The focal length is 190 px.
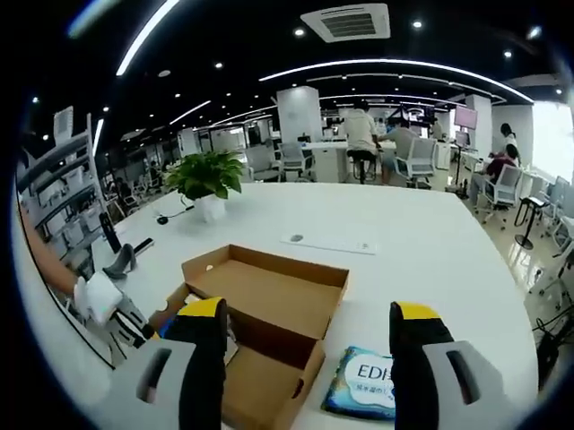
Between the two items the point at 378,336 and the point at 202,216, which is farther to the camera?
the point at 202,216

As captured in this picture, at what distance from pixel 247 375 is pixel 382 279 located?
0.349 meters

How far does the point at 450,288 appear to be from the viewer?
318mm

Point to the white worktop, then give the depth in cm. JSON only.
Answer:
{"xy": [422, 255], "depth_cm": 43.8}

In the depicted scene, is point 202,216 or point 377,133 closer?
point 202,216

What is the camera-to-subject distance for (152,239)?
668 mm

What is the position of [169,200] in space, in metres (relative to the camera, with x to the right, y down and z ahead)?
(-1.084, -0.155, 1.284)

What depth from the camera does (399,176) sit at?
97.48 inches

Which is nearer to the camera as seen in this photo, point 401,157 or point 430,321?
point 430,321

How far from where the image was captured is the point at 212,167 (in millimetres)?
687

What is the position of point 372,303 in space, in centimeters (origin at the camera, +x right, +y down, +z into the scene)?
(14.6, 17.2, 34.2)

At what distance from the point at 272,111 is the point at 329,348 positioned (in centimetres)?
627.3

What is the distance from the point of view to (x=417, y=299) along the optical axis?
12.70 inches

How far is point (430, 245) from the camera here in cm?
47.3

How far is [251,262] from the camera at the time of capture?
1.400 ft

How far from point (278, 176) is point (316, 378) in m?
3.263

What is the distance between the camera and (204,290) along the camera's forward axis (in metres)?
0.301

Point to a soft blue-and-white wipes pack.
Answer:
(362, 383)

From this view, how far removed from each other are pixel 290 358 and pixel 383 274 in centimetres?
28.4
